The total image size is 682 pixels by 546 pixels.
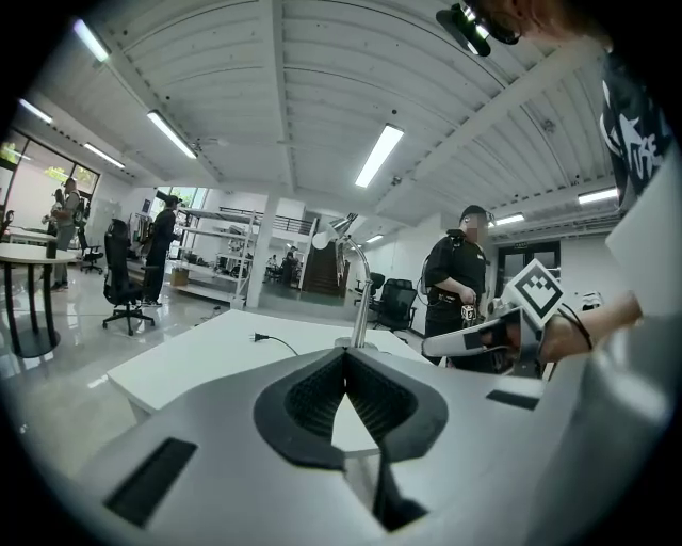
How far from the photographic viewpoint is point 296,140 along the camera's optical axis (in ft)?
6.341

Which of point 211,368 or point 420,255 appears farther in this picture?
point 420,255

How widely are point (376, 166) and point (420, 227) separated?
8.012ft

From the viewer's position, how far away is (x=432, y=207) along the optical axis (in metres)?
3.099

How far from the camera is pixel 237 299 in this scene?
2488mm

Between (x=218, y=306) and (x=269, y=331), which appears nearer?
(x=269, y=331)

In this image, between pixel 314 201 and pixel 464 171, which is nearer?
pixel 464 171

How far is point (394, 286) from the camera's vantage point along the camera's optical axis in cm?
278.5

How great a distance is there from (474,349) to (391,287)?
9.089ft

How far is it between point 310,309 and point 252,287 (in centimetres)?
136.5

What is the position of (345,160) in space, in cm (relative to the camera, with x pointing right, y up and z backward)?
(6.4, 177.1, -228.6)

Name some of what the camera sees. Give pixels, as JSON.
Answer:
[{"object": "stem", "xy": [361, 308]}]

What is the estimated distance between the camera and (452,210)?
2.970 meters

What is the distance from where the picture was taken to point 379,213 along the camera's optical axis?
3.715m

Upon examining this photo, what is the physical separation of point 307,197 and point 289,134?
1.629m

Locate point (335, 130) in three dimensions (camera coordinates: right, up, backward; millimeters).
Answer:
(-86, 1826, -1703)

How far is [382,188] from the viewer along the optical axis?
287.9 centimetres

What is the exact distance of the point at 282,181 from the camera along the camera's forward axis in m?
3.137
